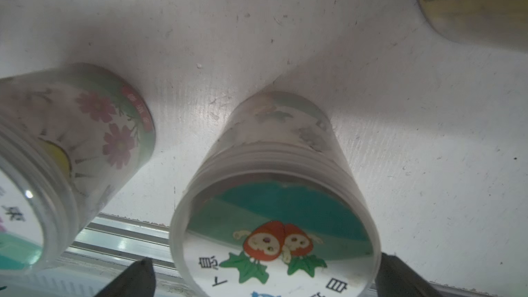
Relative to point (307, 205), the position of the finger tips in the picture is lower.
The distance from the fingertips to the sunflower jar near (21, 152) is 10.1 centimetres.
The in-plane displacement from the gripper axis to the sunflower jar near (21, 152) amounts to 9.1 centimetres left and 4.1 centimetres up.
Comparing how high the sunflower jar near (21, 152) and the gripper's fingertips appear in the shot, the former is higher.
